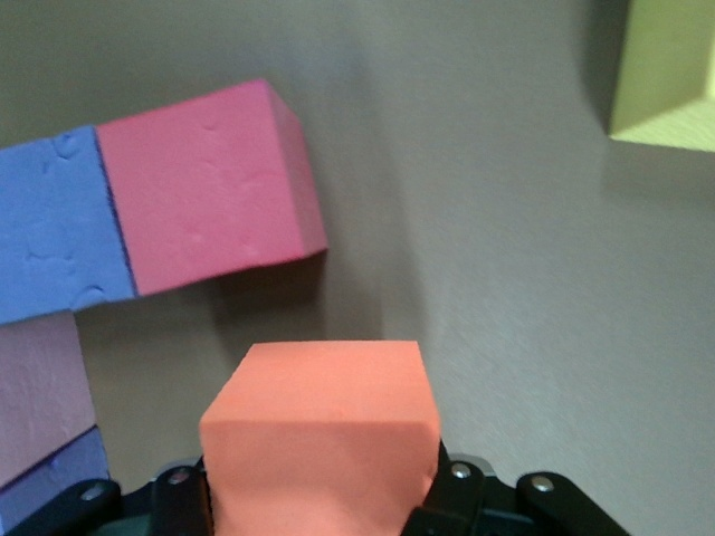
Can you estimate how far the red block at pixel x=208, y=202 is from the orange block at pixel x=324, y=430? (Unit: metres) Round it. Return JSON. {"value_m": 0.08}
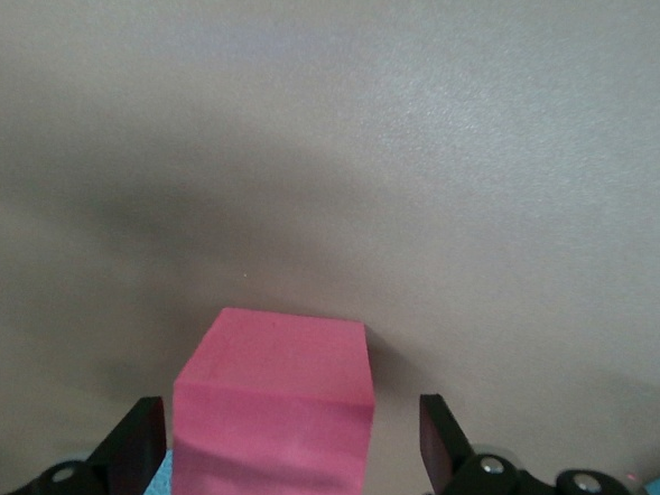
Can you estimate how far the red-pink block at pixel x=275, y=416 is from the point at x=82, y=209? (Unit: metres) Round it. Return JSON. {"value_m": 0.12}
